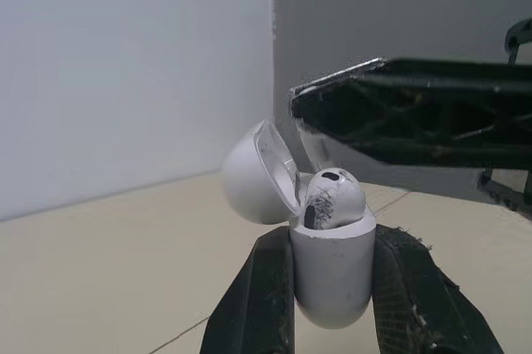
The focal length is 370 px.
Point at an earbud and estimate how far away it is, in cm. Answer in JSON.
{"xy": [334, 204], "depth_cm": 8.1}
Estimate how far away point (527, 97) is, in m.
0.088
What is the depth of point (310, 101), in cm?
9.4
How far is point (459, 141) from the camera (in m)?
0.094
